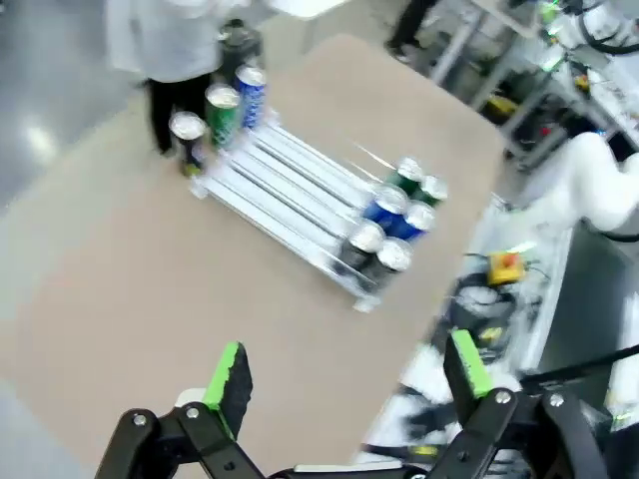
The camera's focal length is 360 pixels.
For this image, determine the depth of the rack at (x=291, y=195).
It's 66.4 centimeters away.
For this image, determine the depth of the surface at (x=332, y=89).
It's 82.6 centimeters away.
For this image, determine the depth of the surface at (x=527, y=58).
It's 168.9 centimeters away.
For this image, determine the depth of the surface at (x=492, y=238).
It's 95.3 centimeters away.
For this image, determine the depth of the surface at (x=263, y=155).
It's 68.6 centimeters away.
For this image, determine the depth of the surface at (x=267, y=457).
It's 47.4 centimeters away.
